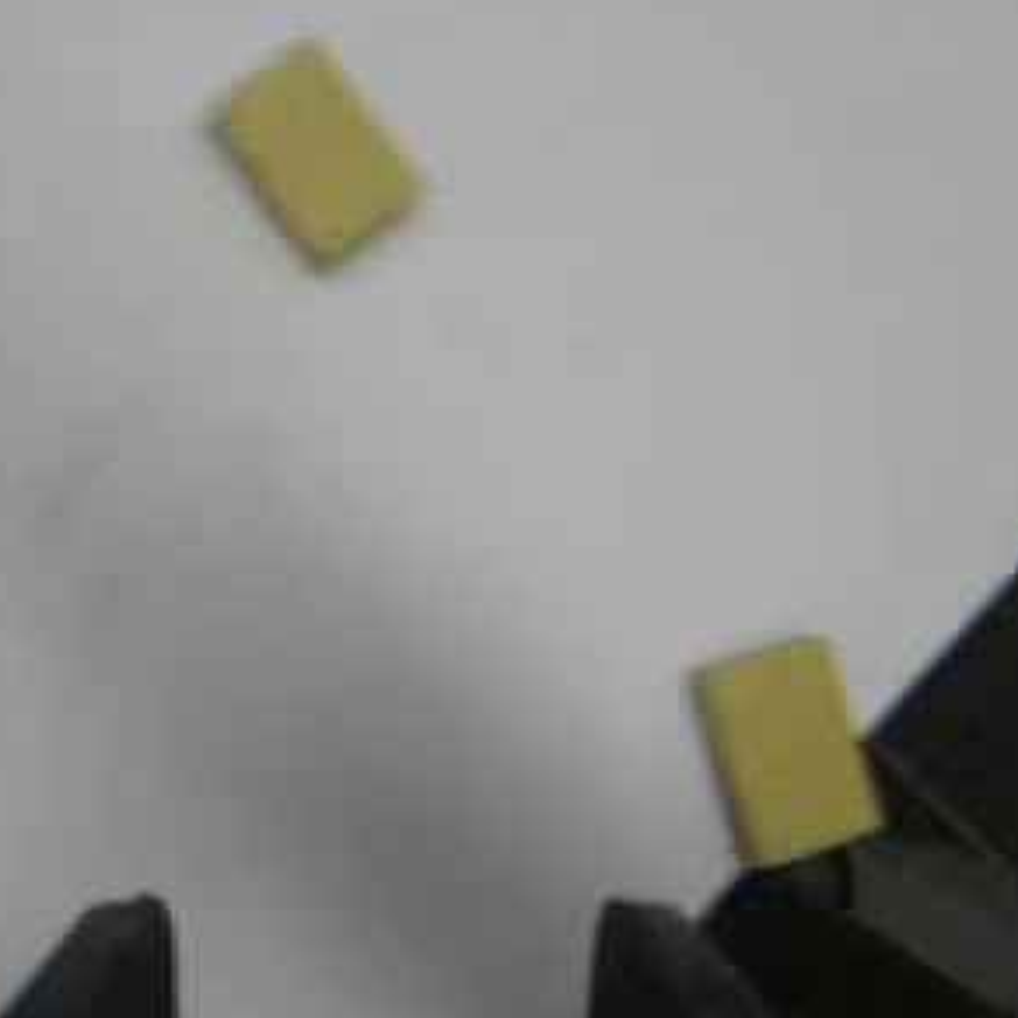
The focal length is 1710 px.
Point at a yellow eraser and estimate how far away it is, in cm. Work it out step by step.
Position in the image: (774, 708)
Endpoints: (755, 655), (817, 851)
Apparent span = sqrt((817 - 755)**2 + (851 - 655)**2) = 206 px
Real span ~ 3.2 cm
Distance = focal length * real span / apparent span = 1710 * 3.2 / 206 = 26.6 cm
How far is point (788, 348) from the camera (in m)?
0.29
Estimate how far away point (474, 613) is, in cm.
27.8
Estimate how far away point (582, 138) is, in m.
0.29
